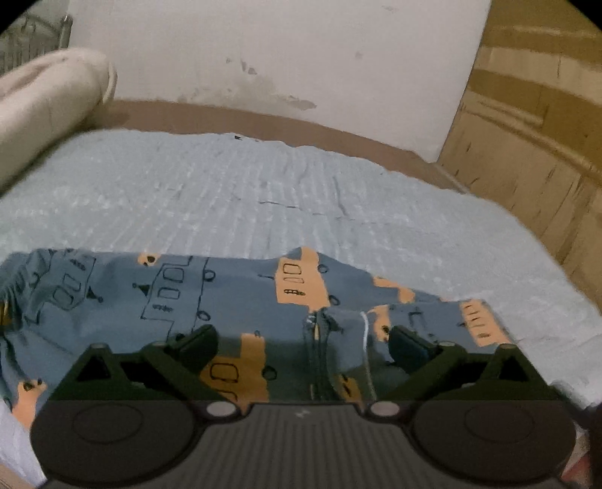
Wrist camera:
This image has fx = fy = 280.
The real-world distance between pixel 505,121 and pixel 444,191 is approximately 720 mm.
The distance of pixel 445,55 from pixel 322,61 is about 668 mm.
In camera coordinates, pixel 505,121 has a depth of 866 mm.
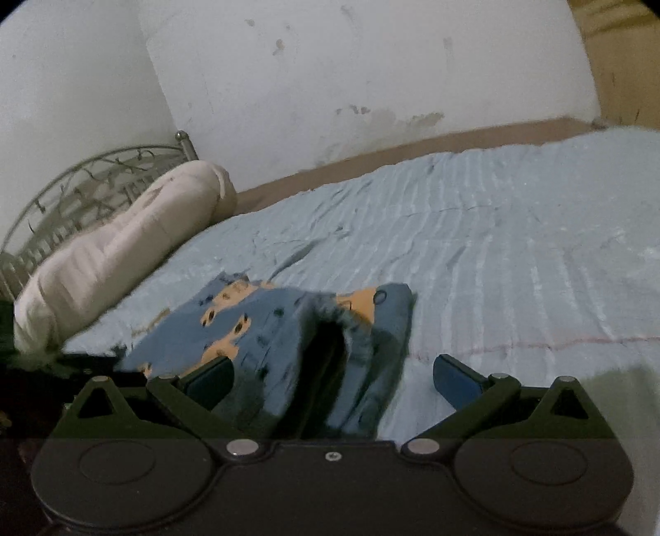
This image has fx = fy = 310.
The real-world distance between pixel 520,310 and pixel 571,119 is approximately 1249 mm.
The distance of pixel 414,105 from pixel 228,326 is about 1340 mm.
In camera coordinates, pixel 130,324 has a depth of 408 mm.
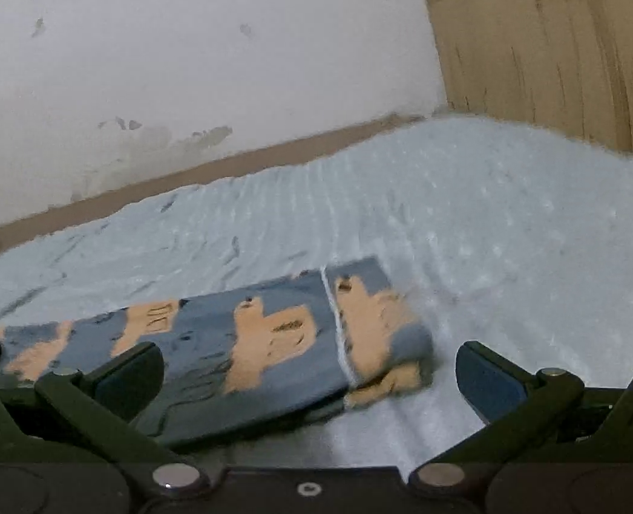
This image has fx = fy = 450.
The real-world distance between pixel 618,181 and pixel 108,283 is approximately 433 mm.
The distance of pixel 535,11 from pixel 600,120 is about 250 mm.
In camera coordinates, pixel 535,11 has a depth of 668 mm.
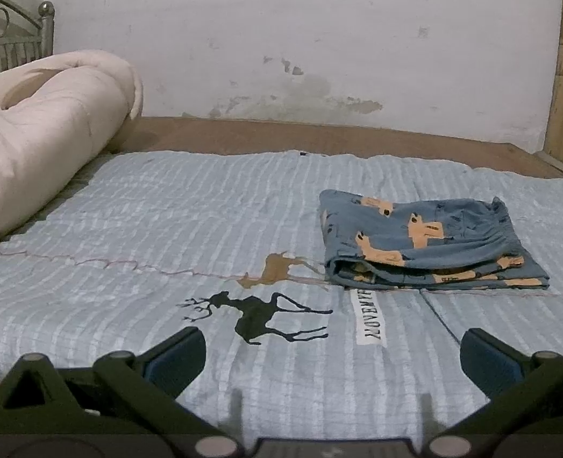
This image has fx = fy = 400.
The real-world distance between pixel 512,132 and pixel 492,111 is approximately 131 mm.
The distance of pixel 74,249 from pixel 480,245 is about 442 mm.
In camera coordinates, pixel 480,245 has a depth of 365 mm.
